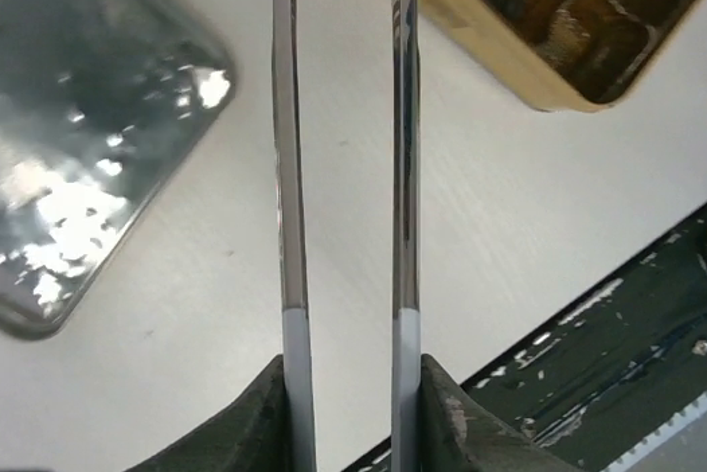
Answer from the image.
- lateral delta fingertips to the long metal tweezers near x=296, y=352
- Approximately 1.3 cm left.
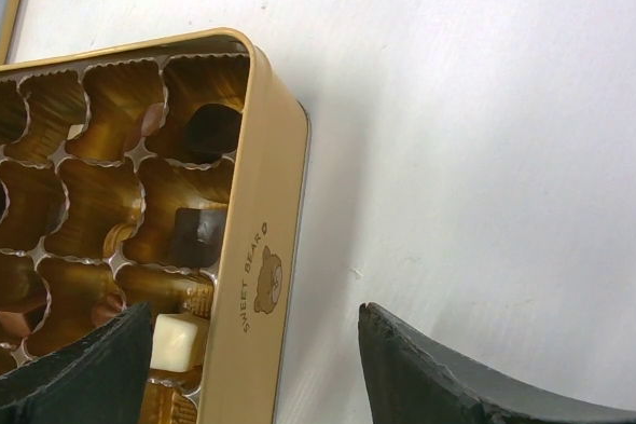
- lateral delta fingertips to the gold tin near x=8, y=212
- Approximately 12.0 cm left.
